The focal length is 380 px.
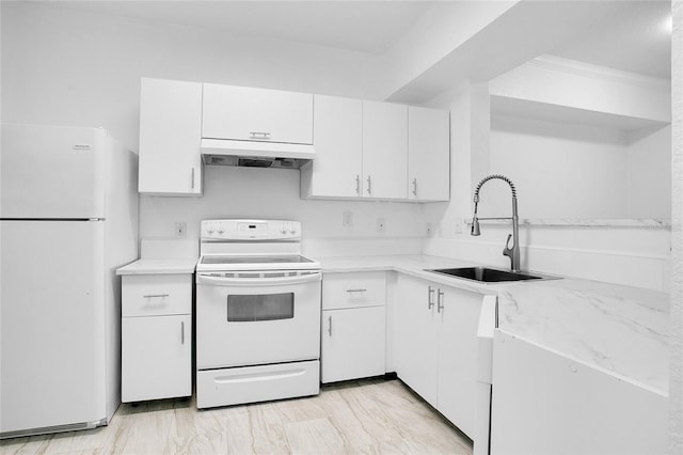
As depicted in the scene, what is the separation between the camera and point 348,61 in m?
3.11

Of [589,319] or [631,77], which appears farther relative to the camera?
[631,77]

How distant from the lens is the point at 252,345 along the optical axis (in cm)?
221

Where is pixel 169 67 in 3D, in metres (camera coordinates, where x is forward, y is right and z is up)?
(2.71, -1.22, 1.13)

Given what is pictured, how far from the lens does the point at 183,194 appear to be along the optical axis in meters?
2.47

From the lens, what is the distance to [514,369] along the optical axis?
765 mm

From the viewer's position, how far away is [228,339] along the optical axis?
2.17 m

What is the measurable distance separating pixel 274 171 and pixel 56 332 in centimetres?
164

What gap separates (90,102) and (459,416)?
2.94 m

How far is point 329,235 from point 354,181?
20.9 inches

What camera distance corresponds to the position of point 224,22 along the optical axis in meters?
2.70

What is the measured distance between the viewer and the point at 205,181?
2729 millimetres

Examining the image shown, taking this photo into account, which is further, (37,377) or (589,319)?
(37,377)

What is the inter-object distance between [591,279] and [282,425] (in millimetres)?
1692

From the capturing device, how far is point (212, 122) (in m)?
2.42

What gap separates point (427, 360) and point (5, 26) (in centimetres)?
332

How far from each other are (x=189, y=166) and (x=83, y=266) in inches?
32.6

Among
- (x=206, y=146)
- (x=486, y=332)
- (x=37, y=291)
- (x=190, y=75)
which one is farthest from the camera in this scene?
(x=190, y=75)

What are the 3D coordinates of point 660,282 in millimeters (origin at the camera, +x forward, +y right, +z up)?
(1520, 1267, -219)

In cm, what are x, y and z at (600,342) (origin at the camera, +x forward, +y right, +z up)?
(74, 50, -22)

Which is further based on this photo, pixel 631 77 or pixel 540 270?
pixel 631 77

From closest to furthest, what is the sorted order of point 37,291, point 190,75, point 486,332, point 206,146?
point 486,332 < point 37,291 < point 206,146 < point 190,75

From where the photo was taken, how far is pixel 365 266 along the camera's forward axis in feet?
8.05
